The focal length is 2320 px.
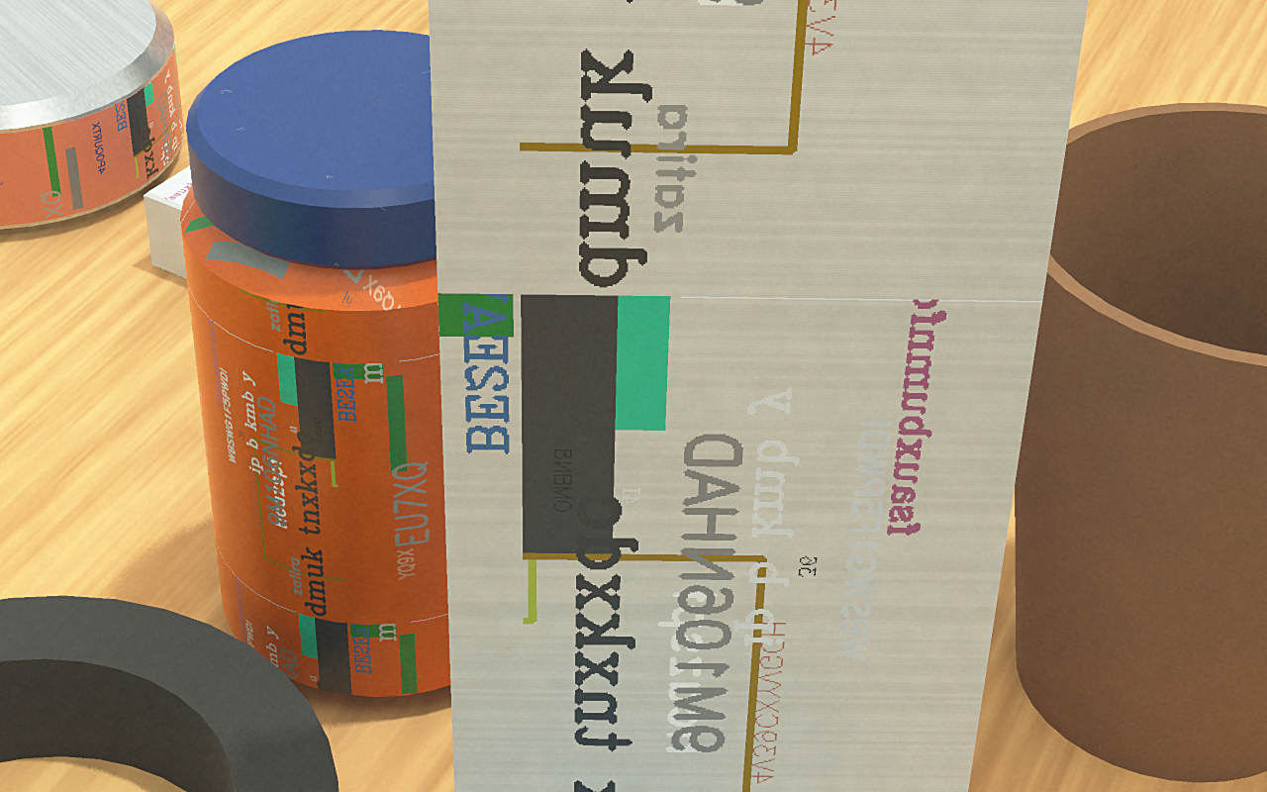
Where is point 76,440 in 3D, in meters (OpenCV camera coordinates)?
(-0.120, 0.009, 0.498)

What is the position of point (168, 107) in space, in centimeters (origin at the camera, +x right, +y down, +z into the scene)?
(-11.6, -7.2, 57.7)

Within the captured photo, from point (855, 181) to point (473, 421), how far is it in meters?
0.055

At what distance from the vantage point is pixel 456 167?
25.7 cm

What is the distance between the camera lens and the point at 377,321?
0.379m

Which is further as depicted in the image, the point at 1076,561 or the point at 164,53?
the point at 164,53

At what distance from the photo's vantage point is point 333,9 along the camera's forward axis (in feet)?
2.177

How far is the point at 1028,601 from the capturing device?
0.425m

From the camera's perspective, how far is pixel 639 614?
29.6cm

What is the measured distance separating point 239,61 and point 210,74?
23.4 centimetres

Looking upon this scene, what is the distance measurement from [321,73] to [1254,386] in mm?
165

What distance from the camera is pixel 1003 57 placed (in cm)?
25.0

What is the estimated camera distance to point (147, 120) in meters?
0.568

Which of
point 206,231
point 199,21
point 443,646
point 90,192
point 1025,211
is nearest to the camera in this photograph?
point 1025,211

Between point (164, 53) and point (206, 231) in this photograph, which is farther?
point (164, 53)

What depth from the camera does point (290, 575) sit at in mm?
415

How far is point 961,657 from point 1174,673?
0.116m
